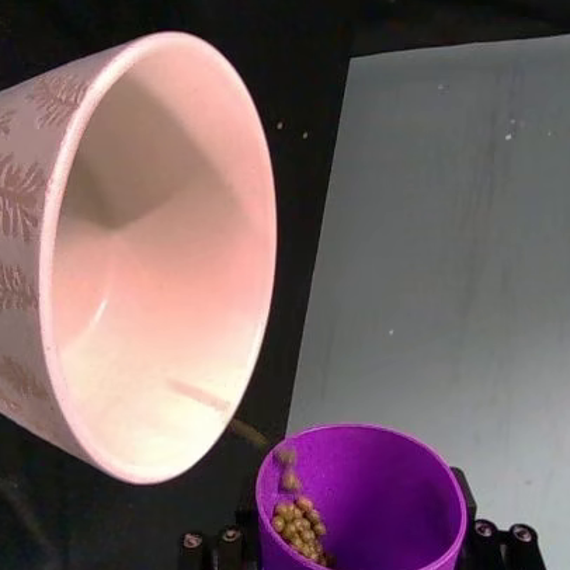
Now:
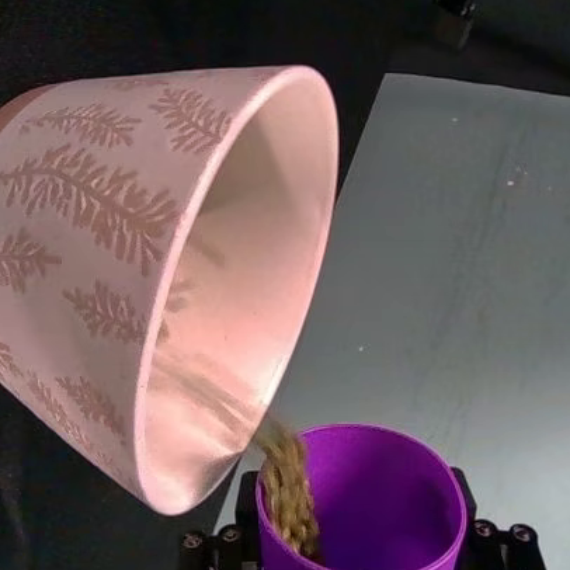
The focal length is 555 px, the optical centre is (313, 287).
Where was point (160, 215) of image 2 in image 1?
[33, 186]
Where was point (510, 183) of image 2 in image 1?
[508, 137]
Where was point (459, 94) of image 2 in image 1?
[439, 61]
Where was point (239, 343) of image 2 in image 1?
[209, 324]
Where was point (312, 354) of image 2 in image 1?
[343, 346]
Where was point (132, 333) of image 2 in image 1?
[28, 299]
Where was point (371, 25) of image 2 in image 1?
[318, 8]
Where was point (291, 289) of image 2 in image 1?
[250, 263]
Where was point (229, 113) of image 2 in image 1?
[86, 81]
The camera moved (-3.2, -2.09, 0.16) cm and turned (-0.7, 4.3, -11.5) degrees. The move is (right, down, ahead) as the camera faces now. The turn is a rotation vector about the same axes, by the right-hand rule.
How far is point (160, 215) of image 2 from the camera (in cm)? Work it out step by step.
Same point in image 1: (33, 186)
Lens distortion: small
Without the rotation = (33, 186) rotated by (0.7, -4.3, 11.5) degrees = (6, 114)
Shift in x = 6 - 160 = -154 px
Pixels from centre = 6 - 313 = -307 px
Depth = (focal length * move right - pixels from centre * move ahead) / shift = (555 * (-3.2) - (-307) * 0.16) / (-154) = (-1776 - (-49.12)) / (-154) = -1726.88 / (-154) = 11.2 cm
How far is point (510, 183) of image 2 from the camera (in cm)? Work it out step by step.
Same point in image 1: (508, 137)
Lens distortion: small
Without the rotation = (508, 137) rotated by (0.7, -4.3, 11.5) degrees = (489, 170)
Shift in x = 489 - 510 = -21 px
Pixels from centre = 489 - 313 = 176 px
Depth = (focal length * move right - pixels from centre * move ahead) / shift = (555 * (-3.2) - 176 * 0.16) / (-21) = (-1776 - 28.16) / (-21) = -1804.16 / (-21) = 85.9 cm
